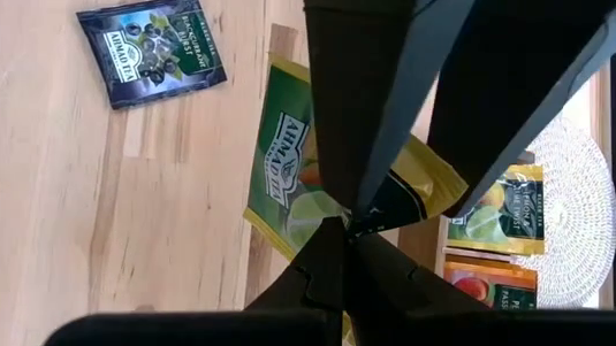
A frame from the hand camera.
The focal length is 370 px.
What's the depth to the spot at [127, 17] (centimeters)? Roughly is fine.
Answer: 24
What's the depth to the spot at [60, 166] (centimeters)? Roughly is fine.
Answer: 22
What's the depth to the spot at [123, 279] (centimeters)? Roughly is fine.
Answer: 23
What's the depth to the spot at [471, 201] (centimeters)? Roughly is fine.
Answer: 9
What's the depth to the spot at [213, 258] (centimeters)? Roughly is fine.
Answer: 25
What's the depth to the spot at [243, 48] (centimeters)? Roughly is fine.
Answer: 27
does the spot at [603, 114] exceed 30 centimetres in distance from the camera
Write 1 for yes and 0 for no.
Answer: 1
